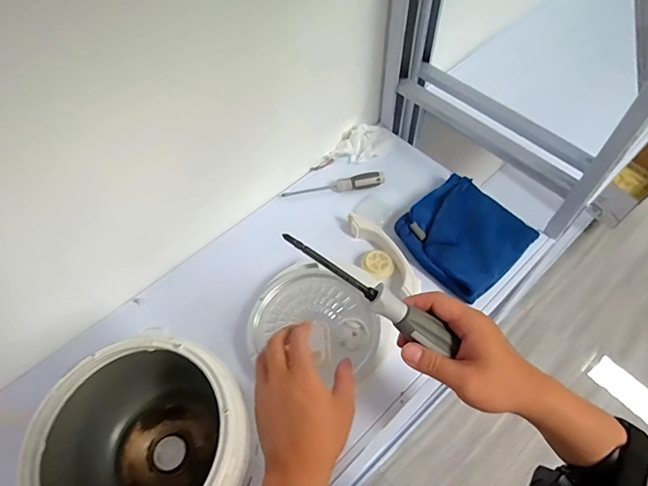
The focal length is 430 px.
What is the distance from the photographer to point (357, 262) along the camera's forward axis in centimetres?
69.2

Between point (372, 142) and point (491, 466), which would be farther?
point (491, 466)

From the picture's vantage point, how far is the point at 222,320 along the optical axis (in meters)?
0.75

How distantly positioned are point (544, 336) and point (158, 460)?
5.444 ft

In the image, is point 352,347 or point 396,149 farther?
point 396,149

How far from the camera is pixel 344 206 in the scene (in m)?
0.77

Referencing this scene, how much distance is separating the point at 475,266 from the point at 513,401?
1.089ft

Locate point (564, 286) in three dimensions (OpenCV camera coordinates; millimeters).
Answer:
(1090, 198, 1927)

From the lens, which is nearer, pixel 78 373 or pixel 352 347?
pixel 78 373

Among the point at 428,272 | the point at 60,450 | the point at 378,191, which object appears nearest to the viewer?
the point at 60,450

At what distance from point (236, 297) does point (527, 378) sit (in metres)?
0.50

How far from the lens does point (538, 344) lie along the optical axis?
1.75 metres

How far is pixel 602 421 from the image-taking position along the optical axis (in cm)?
37.0

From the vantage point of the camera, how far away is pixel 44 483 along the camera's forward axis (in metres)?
0.39

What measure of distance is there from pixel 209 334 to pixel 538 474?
53.8 cm

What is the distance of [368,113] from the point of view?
2.832 ft

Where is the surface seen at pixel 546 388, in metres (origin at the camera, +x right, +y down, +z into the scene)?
(0.197, 0.129, 0.375)

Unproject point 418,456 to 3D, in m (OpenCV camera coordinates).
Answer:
(0.303, 0.683, 1.363)

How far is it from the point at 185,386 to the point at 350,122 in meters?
0.56

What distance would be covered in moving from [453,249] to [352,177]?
0.23 metres

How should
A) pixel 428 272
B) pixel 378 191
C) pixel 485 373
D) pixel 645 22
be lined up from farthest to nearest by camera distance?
1. pixel 378 191
2. pixel 428 272
3. pixel 645 22
4. pixel 485 373

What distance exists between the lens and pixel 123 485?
1.531ft

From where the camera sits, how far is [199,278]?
0.74 meters
